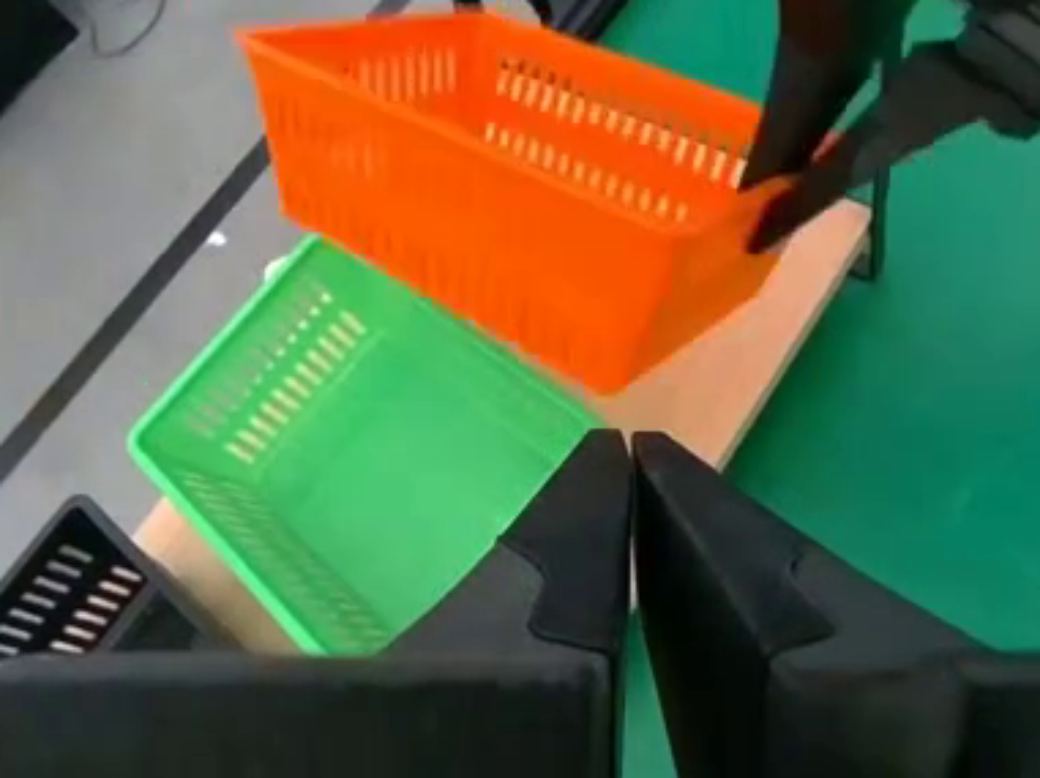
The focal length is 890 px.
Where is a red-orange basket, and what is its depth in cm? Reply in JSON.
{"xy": [514, 162], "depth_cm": 20.8}
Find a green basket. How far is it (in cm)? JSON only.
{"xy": [356, 440], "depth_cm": 36.3}
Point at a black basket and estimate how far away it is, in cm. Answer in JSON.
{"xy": [88, 599], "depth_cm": 34.9}
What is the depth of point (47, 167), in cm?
196.1
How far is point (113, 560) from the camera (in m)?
0.342
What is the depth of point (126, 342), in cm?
164.4
